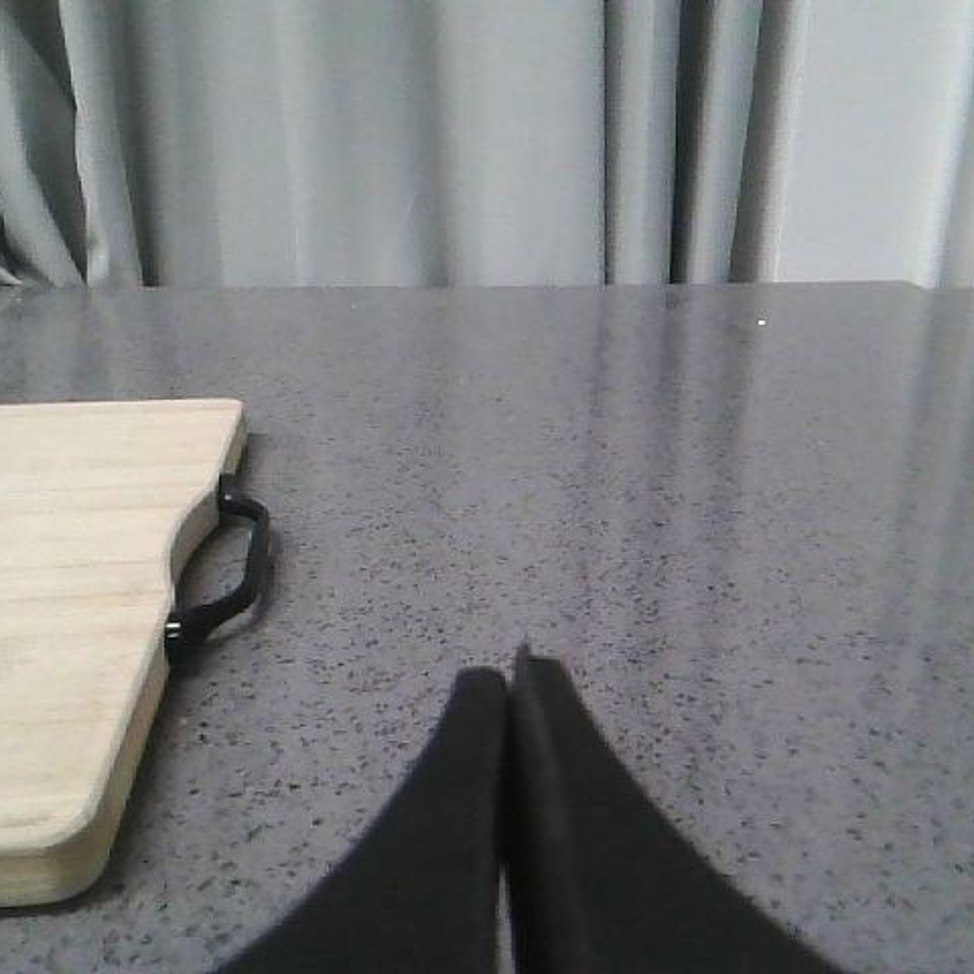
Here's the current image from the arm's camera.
Q1. Would a gripper entering from the right border of the photo reach the black loop handle @ x=193, y=623 sooner than one entering from the left border?
A1. no

Q2. Compared with the spot now at the image centre, does the pale wooden board @ x=31, y=532 slip out of the picture earlier or later when the camera turns right?
A2. earlier

